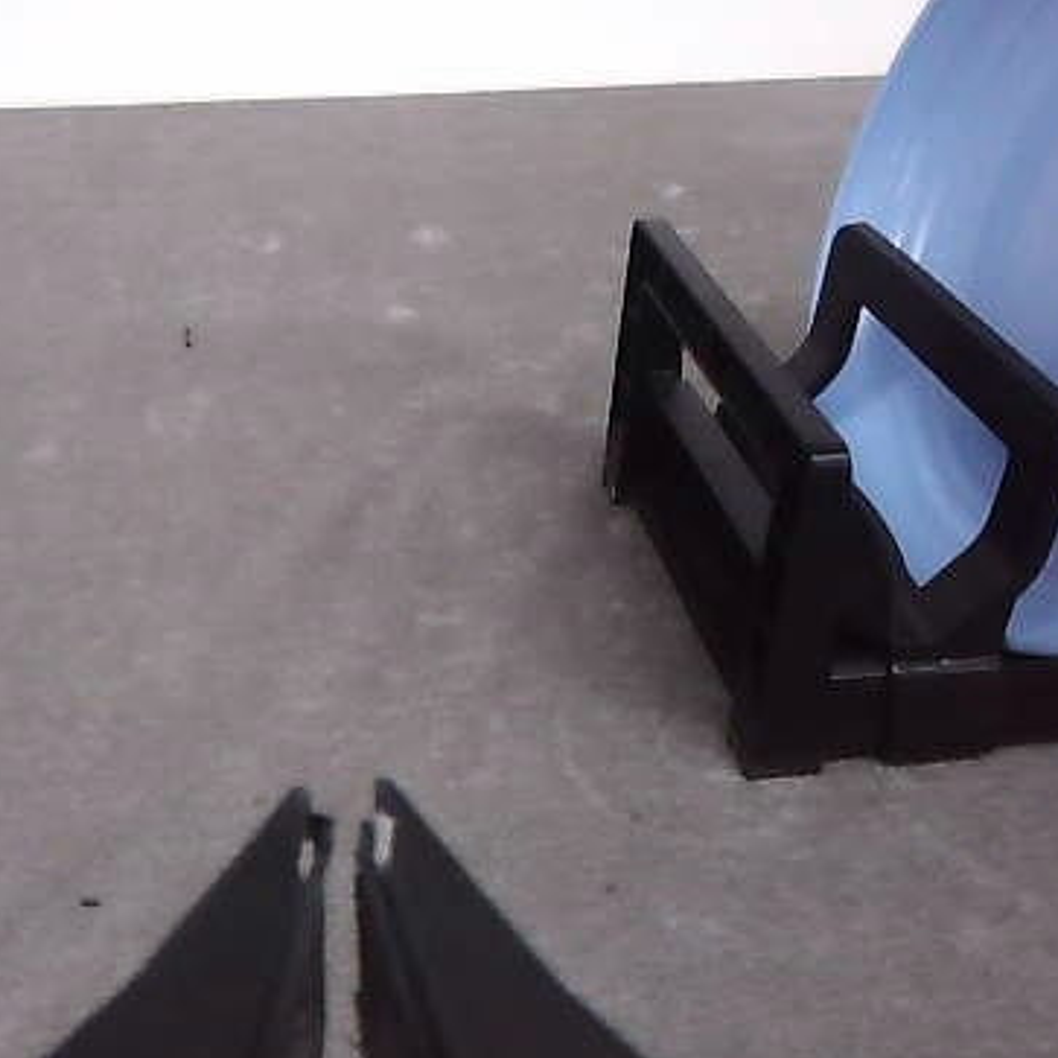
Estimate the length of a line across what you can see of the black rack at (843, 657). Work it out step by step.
True span ≈ 12.2 cm
Edge pixels: (888, 242), (939, 759)
Span in the image = √((939 − 888)² + (759 − 242)²) = 520 px
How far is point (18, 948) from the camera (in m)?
0.250
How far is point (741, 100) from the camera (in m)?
0.670
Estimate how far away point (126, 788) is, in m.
0.284
